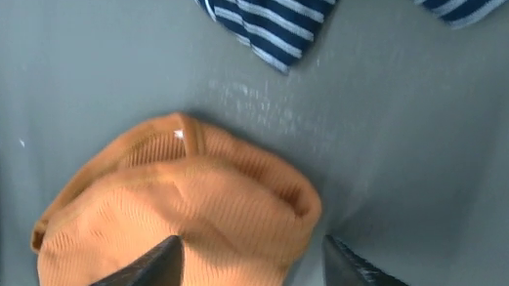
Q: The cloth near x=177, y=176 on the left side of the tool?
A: yes
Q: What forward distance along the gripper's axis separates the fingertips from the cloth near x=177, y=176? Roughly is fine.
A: 1 in
